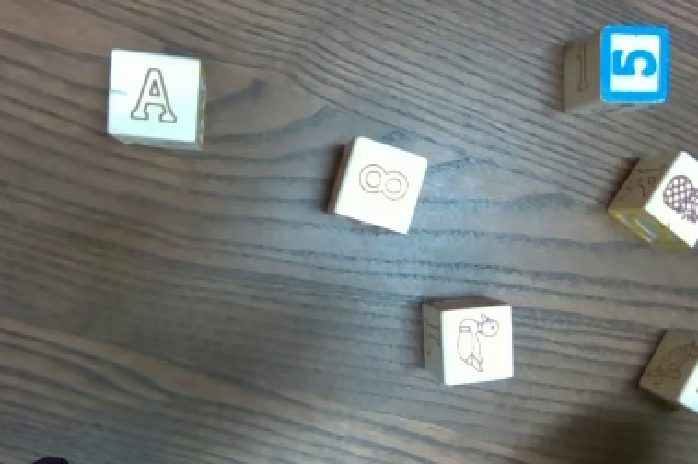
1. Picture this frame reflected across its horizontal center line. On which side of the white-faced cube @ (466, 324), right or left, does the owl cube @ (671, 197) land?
Right
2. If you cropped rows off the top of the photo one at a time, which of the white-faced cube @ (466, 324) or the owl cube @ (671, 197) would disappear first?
The owl cube
